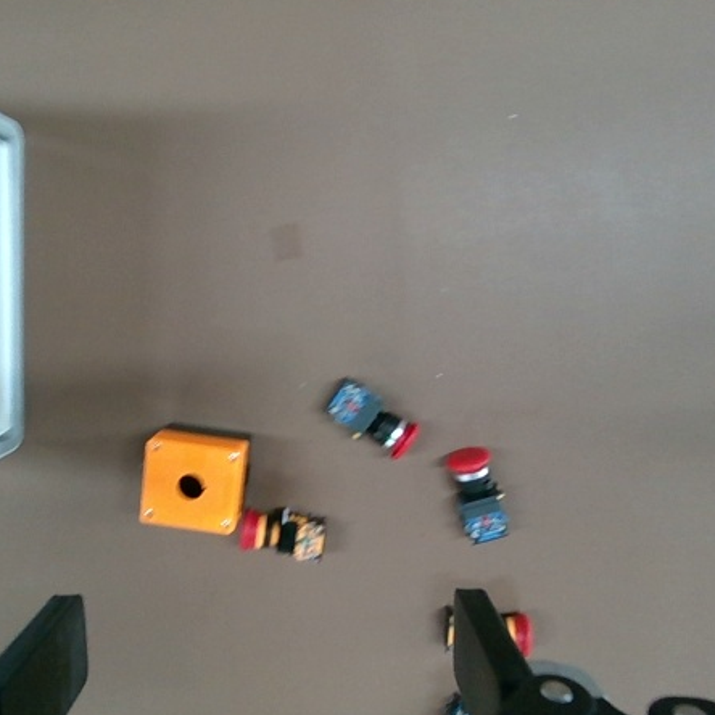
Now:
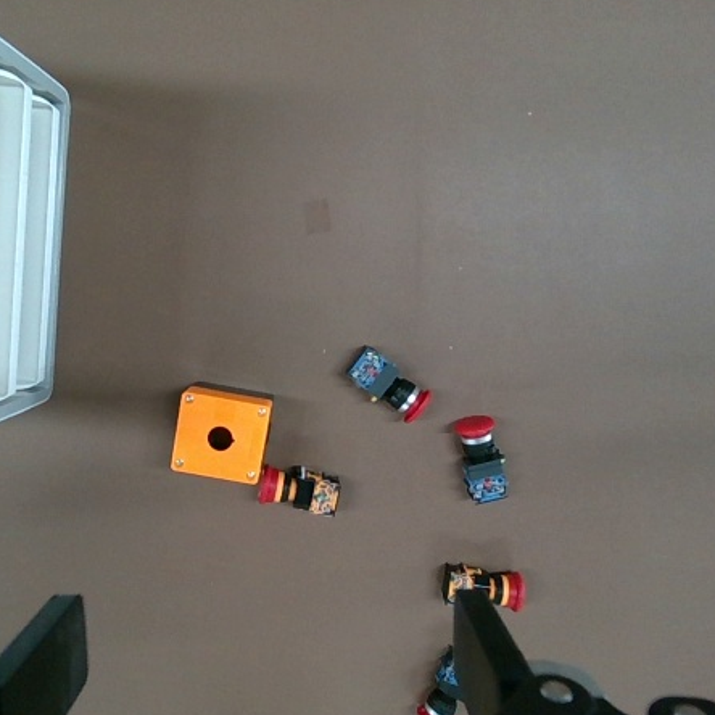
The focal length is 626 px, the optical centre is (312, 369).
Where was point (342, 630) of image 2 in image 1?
[338, 678]
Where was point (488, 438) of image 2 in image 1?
[484, 473]
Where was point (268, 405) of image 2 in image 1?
[241, 447]
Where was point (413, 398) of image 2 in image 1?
[399, 432]
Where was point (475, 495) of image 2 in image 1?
[472, 534]
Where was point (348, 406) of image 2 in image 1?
[331, 443]
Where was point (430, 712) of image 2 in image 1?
out of view
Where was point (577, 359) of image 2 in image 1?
[579, 382]
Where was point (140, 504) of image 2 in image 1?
[119, 552]
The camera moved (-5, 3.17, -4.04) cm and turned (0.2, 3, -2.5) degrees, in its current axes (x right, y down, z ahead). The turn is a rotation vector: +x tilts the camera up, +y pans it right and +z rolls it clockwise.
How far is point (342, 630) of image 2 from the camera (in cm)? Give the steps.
Match in image 1: (338, 678)
Lens distortion: small
Without the rotation = (338, 678) rotated by (-0.2, -3, 2.5) degrees = (292, 681)
Shift in y = 681 − 630 = 51 px
Pixels from centre = 681 − 369 = 312 px
Depth = (focal length × move down − pixels from centre × move ahead) ÷ shift = (626 × 3.17 − 312 × (-4.04)) ÷ 51 = (1984.42 − (-1260.48)) ÷ 51 = 3244.9 ÷ 51 = 63.6 cm
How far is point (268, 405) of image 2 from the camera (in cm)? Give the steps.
Match in image 1: (241, 447)
Lens distortion: small
Without the rotation = (241, 447) rotated by (-0.2, -3, 2.5) degrees = (204, 446)
Shift in x = 204 − 268 = -64 px
Pixels from centre = 204 − 312 = -108 px
Depth = (focal length × move right − pixels from centre × move ahead) ÷ shift = (626 × (-5) − (-108) × (-4.04)) ÷ (-64) = (-3130 − 436.32) ÷ (-64) = -3566.32 ÷ (-64) = 55.7 cm
